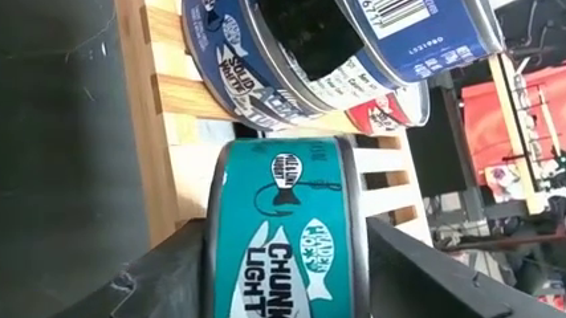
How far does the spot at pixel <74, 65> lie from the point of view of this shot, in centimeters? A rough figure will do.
Somewhere near 32 cm.
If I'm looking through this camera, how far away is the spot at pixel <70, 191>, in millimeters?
Somewhere near 291 mm.
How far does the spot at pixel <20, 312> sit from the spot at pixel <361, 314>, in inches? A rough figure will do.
Approximately 10 in.
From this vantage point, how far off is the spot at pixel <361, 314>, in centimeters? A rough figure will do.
8 cm, roughly.
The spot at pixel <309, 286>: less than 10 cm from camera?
yes
